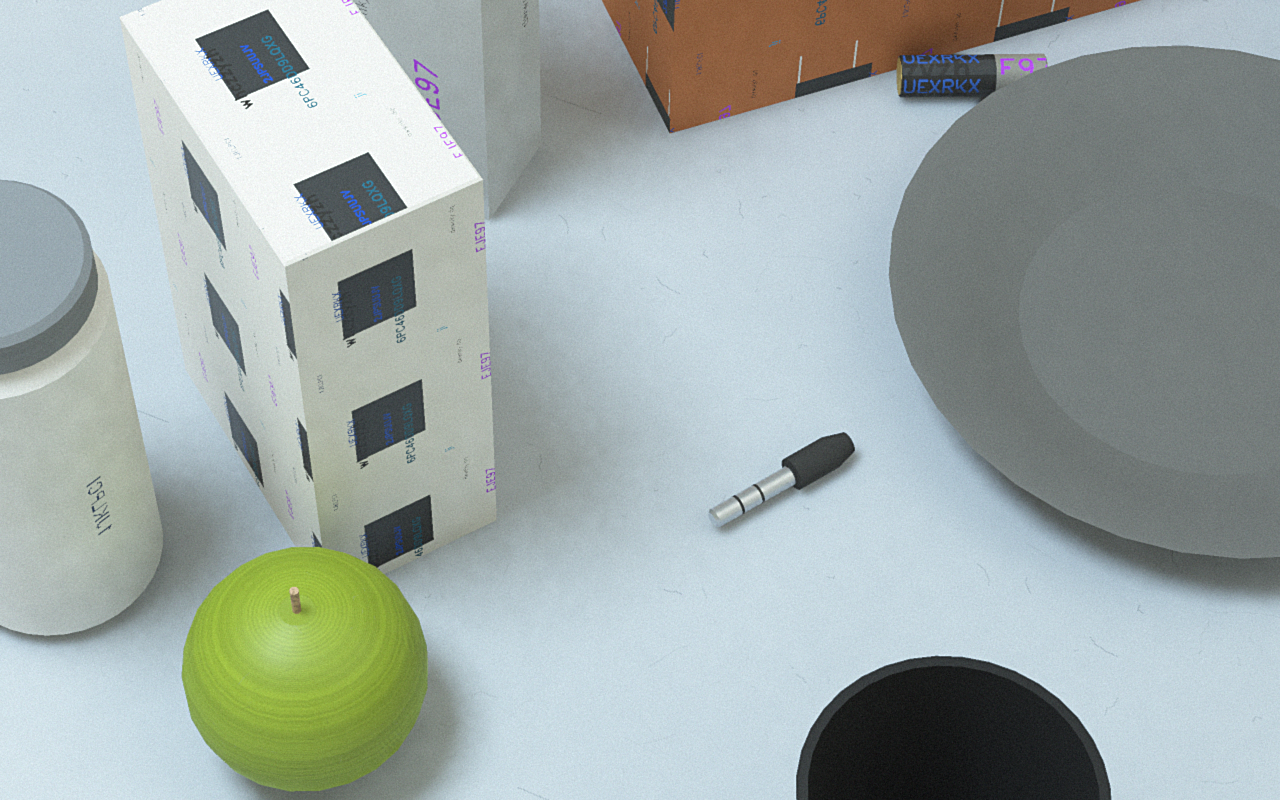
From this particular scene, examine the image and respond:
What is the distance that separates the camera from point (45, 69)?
38.93 inches

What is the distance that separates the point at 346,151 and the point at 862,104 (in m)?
0.279

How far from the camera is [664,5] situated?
3.073ft

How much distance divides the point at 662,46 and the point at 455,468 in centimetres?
18.2

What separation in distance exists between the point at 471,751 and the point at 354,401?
0.115 metres

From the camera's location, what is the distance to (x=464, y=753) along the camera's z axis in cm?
83.9

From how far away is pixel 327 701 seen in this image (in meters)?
0.786

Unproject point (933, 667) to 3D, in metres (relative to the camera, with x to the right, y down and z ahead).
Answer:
(0.076, 0.070, 0.751)

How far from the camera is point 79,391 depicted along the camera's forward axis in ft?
2.527

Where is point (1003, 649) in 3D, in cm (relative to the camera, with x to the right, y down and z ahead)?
(10.9, 7.5, 86.3)

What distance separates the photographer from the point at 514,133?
0.943 metres

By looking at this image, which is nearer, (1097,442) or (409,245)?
(409,245)

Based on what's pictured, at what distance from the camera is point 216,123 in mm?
761

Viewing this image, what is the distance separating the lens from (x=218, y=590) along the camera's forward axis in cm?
80.8

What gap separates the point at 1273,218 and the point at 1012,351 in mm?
108

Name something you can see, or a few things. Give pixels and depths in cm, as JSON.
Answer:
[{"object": "plug", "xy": [788, 476], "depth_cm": 88.8}, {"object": "battery", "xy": [962, 73], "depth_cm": 97.8}]

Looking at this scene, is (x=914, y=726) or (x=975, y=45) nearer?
(x=914, y=726)
